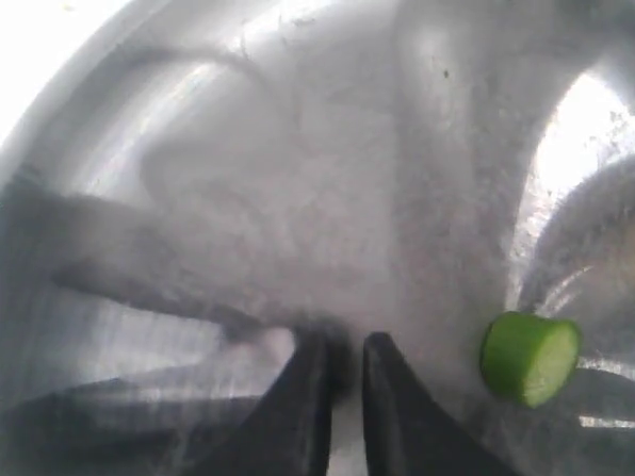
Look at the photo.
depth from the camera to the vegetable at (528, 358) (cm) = 13.0
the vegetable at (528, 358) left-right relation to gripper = right
